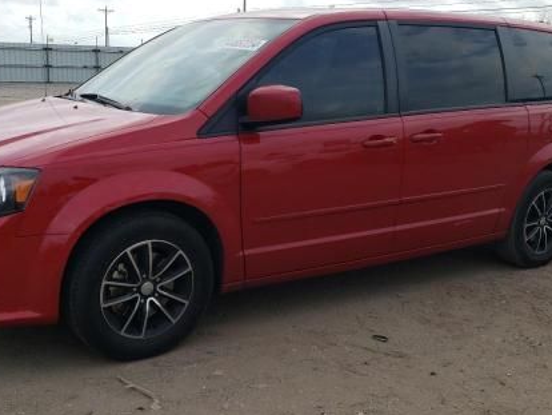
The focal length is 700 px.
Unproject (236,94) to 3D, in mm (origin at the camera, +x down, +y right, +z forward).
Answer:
(-604, -211, 3734)

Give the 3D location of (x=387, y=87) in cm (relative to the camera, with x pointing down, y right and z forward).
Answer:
(-73, 68, 432)

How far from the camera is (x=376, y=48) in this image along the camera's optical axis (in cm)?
432

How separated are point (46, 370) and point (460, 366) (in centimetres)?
214

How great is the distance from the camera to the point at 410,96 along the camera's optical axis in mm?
4409

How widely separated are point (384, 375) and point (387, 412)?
371mm

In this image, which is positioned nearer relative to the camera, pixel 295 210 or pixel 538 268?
pixel 295 210

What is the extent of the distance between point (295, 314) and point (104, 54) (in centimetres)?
3797

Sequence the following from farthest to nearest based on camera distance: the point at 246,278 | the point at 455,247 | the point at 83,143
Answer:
the point at 455,247 > the point at 246,278 > the point at 83,143

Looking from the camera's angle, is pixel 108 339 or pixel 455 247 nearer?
pixel 108 339

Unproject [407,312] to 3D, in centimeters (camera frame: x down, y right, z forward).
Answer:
(66, 82, 445)

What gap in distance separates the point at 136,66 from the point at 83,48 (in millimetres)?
36689

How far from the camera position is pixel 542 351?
3982mm

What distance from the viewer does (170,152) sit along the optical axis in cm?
349

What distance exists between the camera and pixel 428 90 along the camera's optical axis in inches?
178

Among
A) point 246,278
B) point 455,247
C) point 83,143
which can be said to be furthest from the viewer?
point 455,247

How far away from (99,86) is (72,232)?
1619 millimetres

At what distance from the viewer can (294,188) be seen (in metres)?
3.91

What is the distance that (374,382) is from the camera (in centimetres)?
351

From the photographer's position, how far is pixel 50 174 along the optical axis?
10.4 feet

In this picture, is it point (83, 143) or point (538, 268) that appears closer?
point (83, 143)

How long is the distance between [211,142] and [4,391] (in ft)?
5.14

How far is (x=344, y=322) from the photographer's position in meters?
4.24
